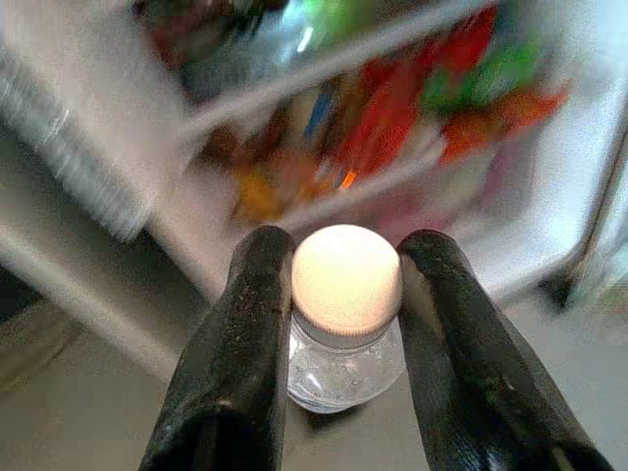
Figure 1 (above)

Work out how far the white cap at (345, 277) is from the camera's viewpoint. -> approx. 3.6 in
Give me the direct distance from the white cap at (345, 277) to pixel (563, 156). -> approx. 19.0 in
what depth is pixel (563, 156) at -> approx. 18.4 in
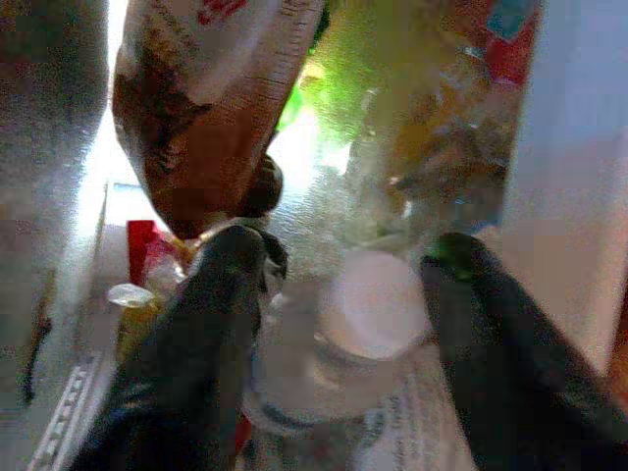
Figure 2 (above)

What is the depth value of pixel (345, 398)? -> approx. 4.3 in
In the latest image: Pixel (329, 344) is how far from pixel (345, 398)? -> approx. 0.8 in
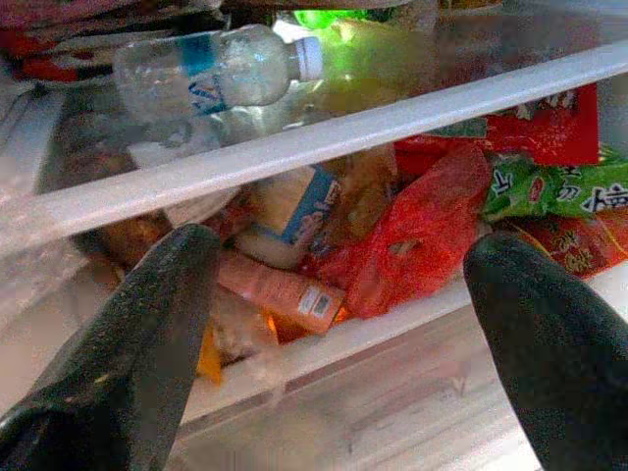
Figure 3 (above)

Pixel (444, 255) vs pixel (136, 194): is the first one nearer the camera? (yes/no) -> no
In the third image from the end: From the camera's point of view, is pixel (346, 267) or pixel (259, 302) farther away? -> pixel (346, 267)
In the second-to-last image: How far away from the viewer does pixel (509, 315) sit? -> approx. 2.7 in
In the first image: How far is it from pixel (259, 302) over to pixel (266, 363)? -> approx. 0.5 in
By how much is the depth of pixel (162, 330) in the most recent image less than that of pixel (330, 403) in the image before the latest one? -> 1.8 in
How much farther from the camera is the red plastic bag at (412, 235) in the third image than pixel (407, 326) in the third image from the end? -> 10.7 in
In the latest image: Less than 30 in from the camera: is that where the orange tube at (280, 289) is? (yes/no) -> yes
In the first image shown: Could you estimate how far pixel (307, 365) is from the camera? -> approx. 4.0 in
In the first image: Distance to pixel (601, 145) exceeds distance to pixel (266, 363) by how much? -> approx. 14.4 in
